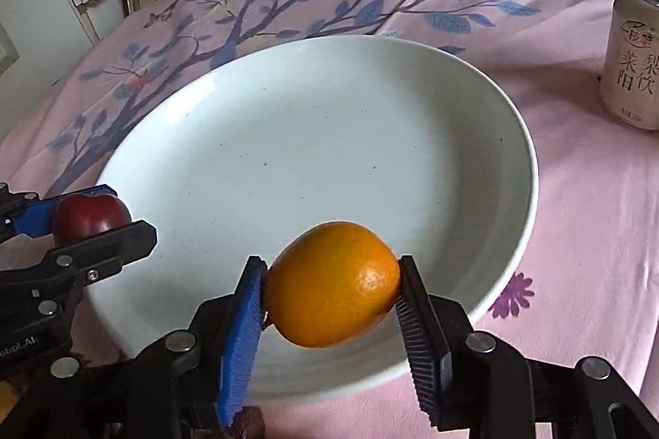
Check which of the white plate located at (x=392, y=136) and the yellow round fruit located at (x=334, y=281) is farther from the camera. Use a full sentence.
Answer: Of the white plate located at (x=392, y=136) and the yellow round fruit located at (x=334, y=281), the one farther from the camera is the white plate.
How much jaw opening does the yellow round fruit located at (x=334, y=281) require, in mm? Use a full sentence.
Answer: The yellow round fruit located at (x=334, y=281) has a width of 37 mm.
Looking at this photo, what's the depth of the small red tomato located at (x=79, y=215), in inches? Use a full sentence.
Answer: The camera sees the small red tomato located at (x=79, y=215) at a depth of 5.9 in.
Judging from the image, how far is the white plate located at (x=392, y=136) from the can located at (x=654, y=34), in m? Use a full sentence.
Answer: In the real scene, the white plate located at (x=392, y=136) and the can located at (x=654, y=34) are separated by 0.180 m, point to point.
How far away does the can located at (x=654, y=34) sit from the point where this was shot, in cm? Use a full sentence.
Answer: The estimated depth of the can located at (x=654, y=34) from the camera is 16.6 cm.
